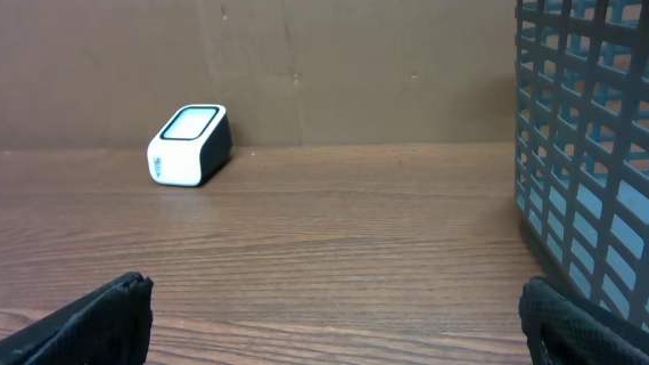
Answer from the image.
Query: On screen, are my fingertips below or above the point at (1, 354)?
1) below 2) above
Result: 2
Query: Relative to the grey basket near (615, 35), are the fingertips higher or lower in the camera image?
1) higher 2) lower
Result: 2
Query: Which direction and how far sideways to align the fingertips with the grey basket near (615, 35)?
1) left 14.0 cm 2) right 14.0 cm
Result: 2
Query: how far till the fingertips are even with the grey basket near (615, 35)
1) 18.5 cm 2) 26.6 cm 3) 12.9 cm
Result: 3
